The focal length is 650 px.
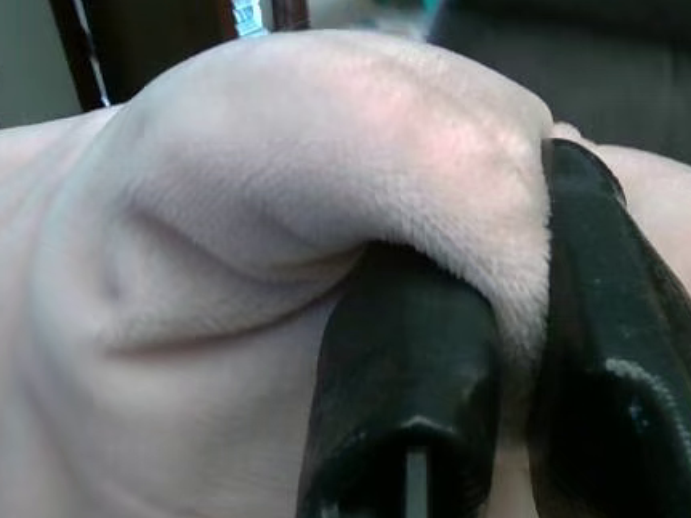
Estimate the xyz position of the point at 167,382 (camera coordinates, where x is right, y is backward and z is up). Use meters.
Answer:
(-0.021, -0.082, -0.015)

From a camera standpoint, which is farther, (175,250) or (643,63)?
(643,63)

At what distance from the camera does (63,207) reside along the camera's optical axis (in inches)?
3.64

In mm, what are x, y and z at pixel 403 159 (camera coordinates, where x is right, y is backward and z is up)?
(5, -59, 9)

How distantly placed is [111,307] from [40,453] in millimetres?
31

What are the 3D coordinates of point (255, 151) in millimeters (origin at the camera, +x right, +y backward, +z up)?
(-9, -66, 11)

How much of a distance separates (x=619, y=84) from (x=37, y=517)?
0.562 metres

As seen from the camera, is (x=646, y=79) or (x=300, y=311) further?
(x=646, y=79)

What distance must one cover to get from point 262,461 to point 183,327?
2.0cm

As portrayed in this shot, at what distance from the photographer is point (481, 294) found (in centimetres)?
5.8

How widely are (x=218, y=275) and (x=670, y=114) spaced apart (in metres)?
0.556

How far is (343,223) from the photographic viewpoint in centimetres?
6.3

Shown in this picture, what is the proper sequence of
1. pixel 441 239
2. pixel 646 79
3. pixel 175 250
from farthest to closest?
pixel 646 79 → pixel 175 250 → pixel 441 239

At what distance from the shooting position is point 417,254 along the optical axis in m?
0.062

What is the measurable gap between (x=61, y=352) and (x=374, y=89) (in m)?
0.052

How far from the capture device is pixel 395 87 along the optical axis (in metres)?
0.065

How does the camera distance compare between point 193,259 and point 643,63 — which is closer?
point 193,259

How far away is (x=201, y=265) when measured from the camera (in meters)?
0.077

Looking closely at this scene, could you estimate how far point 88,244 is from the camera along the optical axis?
87 mm

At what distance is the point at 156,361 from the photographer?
0.083 m

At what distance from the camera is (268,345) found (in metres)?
0.079

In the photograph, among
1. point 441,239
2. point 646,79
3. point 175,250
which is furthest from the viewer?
point 646,79

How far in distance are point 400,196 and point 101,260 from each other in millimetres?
44
